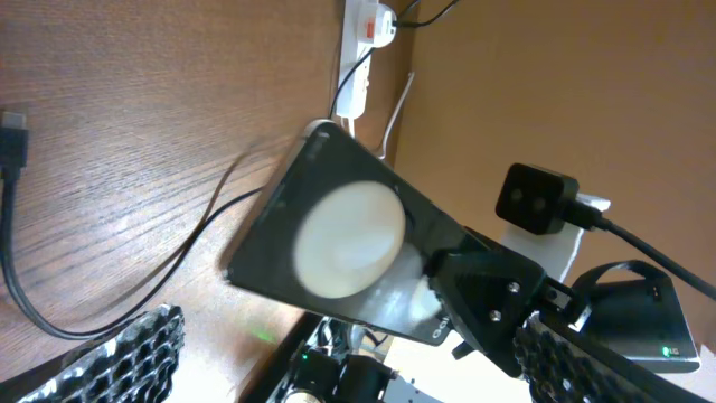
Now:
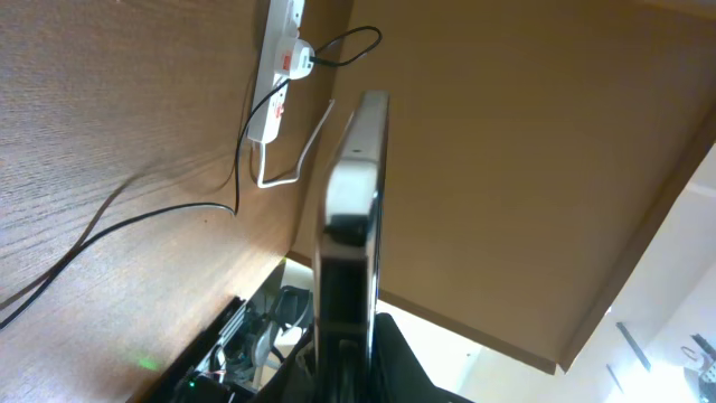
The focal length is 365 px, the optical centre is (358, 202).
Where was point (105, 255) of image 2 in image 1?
[225, 231]
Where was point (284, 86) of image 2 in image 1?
[368, 57]
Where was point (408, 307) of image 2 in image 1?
hidden
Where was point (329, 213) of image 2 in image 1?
moved
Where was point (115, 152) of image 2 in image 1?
[226, 131]
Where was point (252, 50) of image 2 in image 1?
[335, 23]
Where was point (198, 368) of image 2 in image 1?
[308, 343]
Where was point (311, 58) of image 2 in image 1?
[393, 23]
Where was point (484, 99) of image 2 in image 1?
[587, 43]
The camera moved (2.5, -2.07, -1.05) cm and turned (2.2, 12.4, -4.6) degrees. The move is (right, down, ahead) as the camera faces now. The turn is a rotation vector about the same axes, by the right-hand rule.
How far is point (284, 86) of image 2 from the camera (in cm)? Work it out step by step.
Same point in image 1: (368, 57)
Lens distortion: small
Corrected for the turn = (368, 57) rotated by (-2.2, -12.4, 4.6) degrees = (300, 69)
Disparity in y = 69 − 86 = -17 px
Pixels from centre = 69 − 202 = -133 px
Depth = (focal length × move down − pixels from centre × move ahead) / disparity = (365 × (-2.07) − (-133) × (-1.05)) / (-17) = (-755.55 − 139.65) / (-17) = -895.2 / (-17) = 52.7 cm
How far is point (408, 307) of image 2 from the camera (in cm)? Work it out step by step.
Same point in image 1: hidden, so can't triangulate
Depth ≈ 98.6 cm
